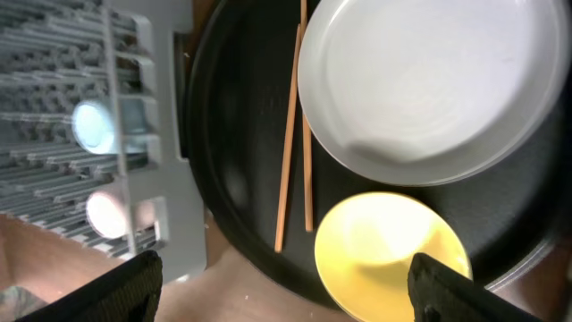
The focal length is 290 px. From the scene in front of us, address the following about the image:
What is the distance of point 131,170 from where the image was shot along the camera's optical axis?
0.300 metres

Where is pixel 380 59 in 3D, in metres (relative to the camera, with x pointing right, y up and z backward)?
(0.084, 0.087, -0.251)

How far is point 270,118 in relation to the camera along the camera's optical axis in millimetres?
313

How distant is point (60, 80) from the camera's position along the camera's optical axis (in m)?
0.456

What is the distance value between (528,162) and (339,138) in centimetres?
14.5

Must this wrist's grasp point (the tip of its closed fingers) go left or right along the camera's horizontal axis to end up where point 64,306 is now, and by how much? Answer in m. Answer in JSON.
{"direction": "left", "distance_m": 0.045}

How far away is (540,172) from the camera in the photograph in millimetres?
213

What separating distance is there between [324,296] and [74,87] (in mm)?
480

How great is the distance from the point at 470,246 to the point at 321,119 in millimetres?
168

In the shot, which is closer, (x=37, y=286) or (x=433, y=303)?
(x=433, y=303)

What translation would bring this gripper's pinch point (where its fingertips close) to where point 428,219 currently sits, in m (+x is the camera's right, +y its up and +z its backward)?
(0.124, -0.016, -0.152)

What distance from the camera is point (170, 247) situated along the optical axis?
13.70 inches

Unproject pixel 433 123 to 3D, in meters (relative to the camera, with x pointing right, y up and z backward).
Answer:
(0.125, 0.030, -0.240)

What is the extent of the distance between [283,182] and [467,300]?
251 millimetres

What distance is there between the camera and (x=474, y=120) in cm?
22.6

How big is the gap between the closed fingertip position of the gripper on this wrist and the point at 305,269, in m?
0.248

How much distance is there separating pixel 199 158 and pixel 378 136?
0.693 ft

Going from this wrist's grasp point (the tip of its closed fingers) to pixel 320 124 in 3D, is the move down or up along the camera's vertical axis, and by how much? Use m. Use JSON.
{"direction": "up", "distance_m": 0.068}

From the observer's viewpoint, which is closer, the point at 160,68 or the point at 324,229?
the point at 324,229

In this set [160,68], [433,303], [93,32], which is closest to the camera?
[433,303]

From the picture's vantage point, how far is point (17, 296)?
77.7 cm

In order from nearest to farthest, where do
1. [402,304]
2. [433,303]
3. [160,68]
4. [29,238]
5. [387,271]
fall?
[433,303] < [402,304] < [387,271] < [160,68] < [29,238]

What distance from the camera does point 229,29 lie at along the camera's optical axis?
0.315 m

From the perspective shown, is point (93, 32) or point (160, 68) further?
point (93, 32)

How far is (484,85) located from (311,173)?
164mm

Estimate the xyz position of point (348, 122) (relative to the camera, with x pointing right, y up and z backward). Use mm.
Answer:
(61, 36, -273)

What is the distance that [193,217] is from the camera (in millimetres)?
375
